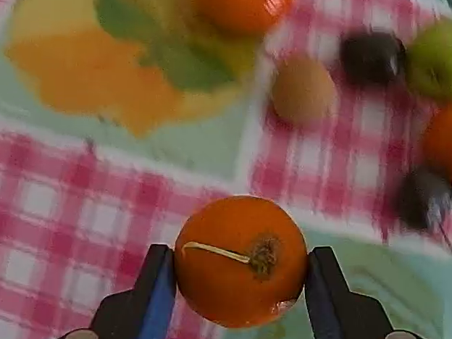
Input: If the green apple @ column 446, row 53 had been mistakenly moved to exactly where the small orange mandarin @ column 241, row 252 is, which way would it need to go back in the image, left or right?
Output: right
Input: If the camera focused exactly on the green apple, would the small orange mandarin @ column 241, row 252 be blurred because it lies in front of the focus or behind the focus?
Output: in front of the focus
Input: If you walked around to the far side and faced the camera, would the green apple be on your right or left relative to the small orange mandarin @ column 241, row 252?
Output: left
Input: If objects were handed over in order from the top of the image to the bottom, which of the green apple or the small orange mandarin @ column 241, row 252 would be handed over last?
Output: the small orange mandarin
